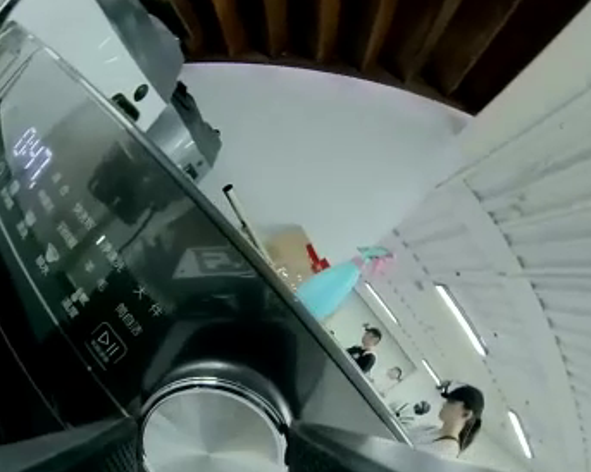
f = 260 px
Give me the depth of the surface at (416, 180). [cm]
179.4 centimetres from the camera.
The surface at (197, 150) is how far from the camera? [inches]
Somewhere near 45.9 inches.
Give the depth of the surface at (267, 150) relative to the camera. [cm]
Looks like 164.5 centimetres.
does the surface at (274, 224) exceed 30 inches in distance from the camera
yes
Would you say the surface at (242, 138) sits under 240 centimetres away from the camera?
yes
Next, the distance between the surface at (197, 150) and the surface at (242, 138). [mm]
Looks like 529 millimetres.
